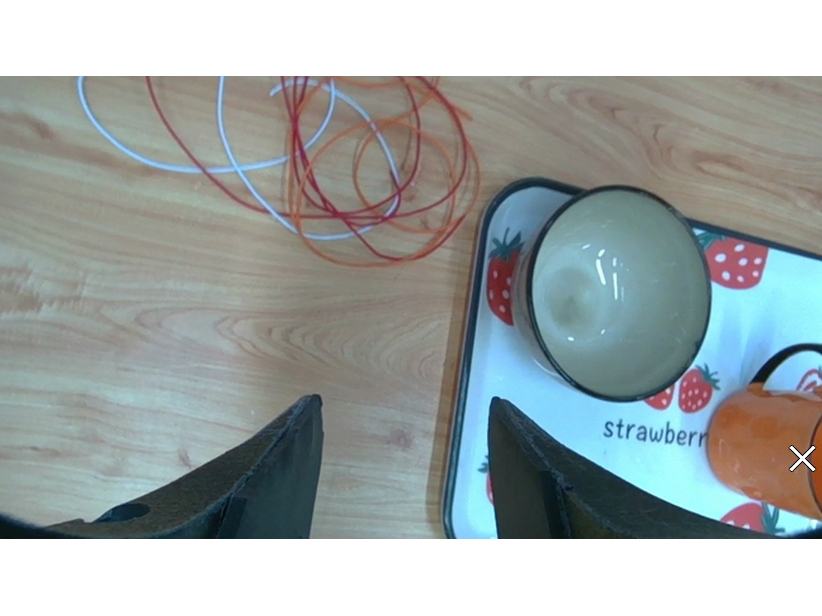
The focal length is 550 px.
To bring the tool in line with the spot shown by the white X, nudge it right.
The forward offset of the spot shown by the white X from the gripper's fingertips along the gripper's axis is 8 cm.
